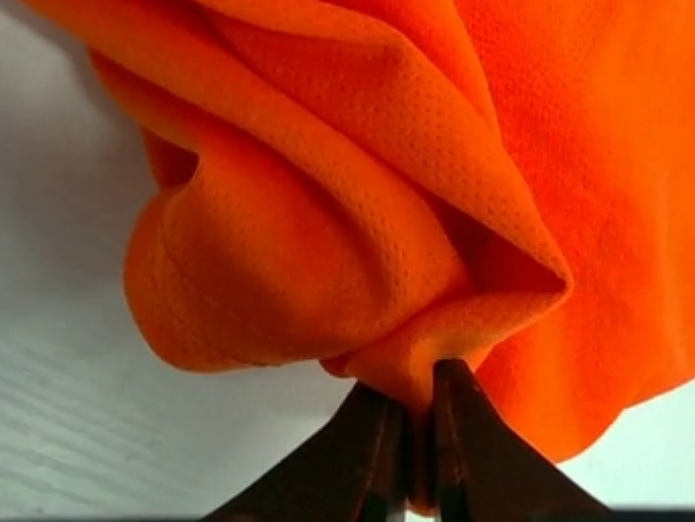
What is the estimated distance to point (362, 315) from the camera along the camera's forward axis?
11.8 centimetres

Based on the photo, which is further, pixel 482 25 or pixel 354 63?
pixel 482 25

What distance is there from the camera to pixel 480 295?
126 mm

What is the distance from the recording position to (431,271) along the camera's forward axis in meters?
0.119

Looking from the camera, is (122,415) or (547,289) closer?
(547,289)

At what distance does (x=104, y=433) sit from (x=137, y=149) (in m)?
0.055

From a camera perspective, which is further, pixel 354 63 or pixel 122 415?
pixel 122 415

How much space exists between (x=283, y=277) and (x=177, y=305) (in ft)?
0.056

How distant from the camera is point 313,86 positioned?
118 mm

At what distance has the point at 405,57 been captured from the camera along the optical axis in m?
0.116

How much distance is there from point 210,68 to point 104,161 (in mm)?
33

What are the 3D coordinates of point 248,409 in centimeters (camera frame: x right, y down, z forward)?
(-2.1, 3.2, 17.6)

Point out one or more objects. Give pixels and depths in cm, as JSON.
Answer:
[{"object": "orange cloth", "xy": [565, 35], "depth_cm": 17.2}]

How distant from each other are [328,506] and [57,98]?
8.3 centimetres

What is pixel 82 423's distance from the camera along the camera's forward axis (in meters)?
0.155

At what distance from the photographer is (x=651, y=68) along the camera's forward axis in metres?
0.197

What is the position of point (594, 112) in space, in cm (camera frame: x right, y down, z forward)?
(5.7, -3.4, 18.0)

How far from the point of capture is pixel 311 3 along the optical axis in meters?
0.114
